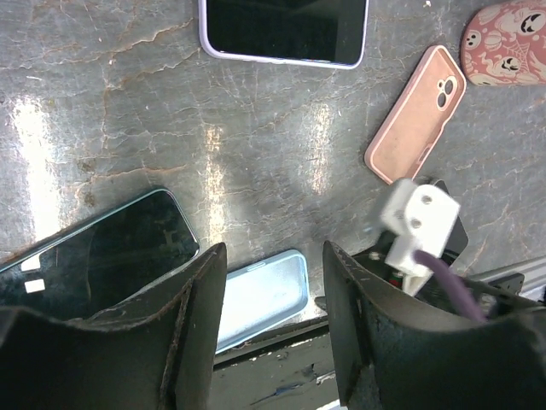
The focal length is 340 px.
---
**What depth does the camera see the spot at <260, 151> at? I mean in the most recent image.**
Close to 11.9 inches.

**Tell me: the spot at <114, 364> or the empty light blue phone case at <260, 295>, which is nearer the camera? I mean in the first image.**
That would be the spot at <114, 364>.

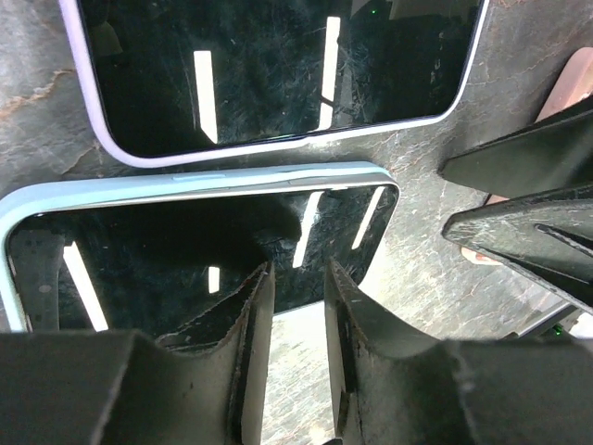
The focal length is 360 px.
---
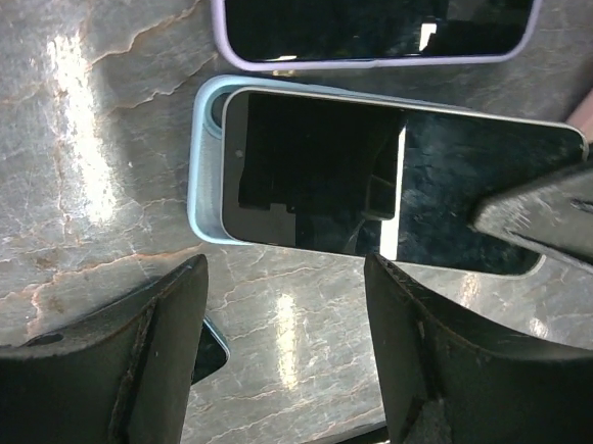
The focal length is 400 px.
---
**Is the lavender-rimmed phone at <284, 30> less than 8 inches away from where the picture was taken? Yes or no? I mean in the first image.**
No

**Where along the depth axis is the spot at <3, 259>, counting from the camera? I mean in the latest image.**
Maybe 6.8 inches.

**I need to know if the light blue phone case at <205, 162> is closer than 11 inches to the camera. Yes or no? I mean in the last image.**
Yes

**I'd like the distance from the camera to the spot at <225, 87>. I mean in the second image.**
Roughly 4.3 inches from the viewpoint.

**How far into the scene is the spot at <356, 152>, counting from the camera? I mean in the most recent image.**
Roughly 6.5 inches.

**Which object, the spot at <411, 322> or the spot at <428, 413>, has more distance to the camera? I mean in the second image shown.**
It's the spot at <411, 322>.

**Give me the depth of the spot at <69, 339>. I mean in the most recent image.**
About 2.9 inches from the camera.

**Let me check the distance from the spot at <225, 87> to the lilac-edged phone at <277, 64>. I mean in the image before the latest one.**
It's about 0.7 inches.

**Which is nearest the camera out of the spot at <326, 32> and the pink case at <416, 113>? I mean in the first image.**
It's the spot at <326, 32>.

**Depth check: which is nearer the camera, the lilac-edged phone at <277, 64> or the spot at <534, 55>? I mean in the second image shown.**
It looks like the lilac-edged phone at <277, 64> is nearer.

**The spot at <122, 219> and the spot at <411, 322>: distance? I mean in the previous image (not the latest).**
I get 9.3 inches.

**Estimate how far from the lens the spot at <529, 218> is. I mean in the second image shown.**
Somewhere near 5.8 inches.

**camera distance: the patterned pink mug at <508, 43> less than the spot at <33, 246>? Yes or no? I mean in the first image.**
No

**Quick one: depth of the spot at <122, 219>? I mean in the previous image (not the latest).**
4.3 inches or so.

